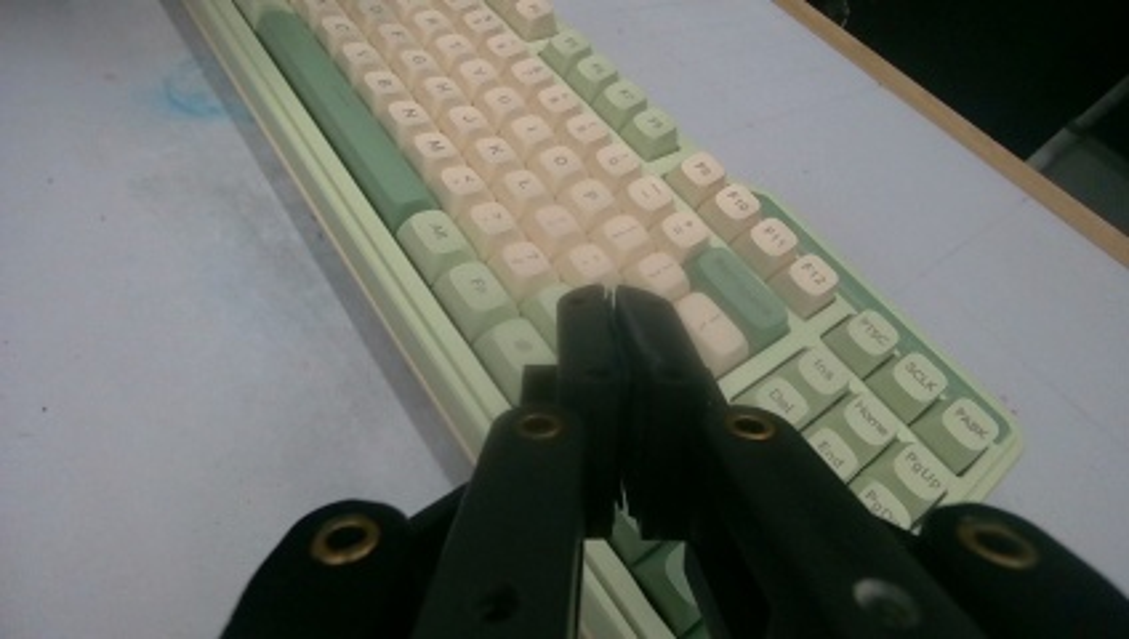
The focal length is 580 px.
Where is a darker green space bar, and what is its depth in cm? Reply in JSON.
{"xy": [390, 182], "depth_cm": 18.7}
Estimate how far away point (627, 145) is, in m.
0.23
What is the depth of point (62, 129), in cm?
20.1
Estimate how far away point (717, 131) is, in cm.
31.1
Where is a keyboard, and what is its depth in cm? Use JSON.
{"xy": [504, 179], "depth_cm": 19.8}
